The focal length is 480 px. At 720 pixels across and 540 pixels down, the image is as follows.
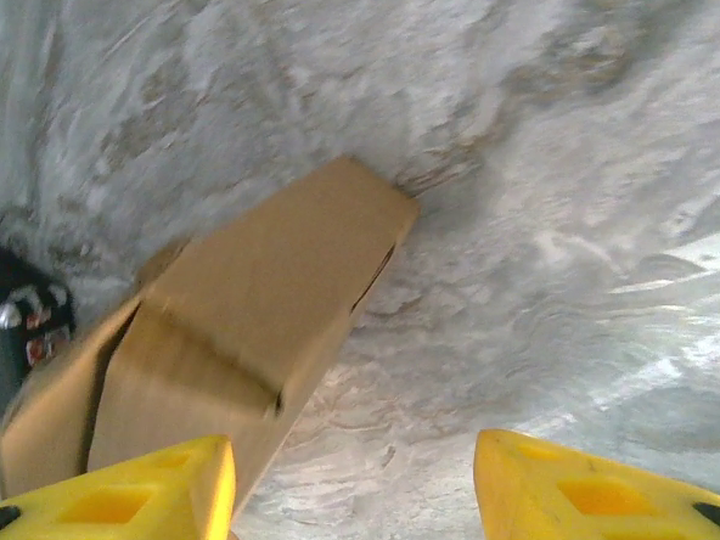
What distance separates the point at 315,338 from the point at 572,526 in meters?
0.089

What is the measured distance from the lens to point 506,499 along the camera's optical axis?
0.254 ft

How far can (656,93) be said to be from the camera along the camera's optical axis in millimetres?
194

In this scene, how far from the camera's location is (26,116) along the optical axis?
1.292ft

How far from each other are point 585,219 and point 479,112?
0.071 metres

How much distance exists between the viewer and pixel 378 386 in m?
0.318

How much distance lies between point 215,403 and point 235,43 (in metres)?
0.231

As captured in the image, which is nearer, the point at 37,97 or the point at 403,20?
the point at 403,20

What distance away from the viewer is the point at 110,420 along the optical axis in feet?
0.421

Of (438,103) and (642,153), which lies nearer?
(642,153)

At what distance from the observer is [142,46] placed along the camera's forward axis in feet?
1.012

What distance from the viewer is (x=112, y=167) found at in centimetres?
36.5

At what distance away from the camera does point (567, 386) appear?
0.841ft

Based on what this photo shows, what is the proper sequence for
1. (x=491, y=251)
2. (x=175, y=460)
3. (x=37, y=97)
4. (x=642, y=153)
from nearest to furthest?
(x=175, y=460), (x=642, y=153), (x=491, y=251), (x=37, y=97)

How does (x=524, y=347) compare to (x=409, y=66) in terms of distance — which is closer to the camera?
(x=409, y=66)

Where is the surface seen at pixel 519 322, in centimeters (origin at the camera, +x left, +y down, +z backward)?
(-8.6, 2.8, -25.6)

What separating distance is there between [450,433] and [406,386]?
41 mm

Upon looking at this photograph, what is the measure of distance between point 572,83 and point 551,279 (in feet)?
0.301

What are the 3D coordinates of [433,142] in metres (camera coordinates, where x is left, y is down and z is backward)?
(-0.037, -0.065, -0.243)

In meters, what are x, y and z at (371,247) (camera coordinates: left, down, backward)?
(-0.005, -0.009, -0.195)

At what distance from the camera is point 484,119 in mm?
228

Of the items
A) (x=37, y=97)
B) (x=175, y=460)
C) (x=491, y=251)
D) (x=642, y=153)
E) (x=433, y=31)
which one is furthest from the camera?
(x=37, y=97)

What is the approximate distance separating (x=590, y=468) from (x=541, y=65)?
18.6 cm
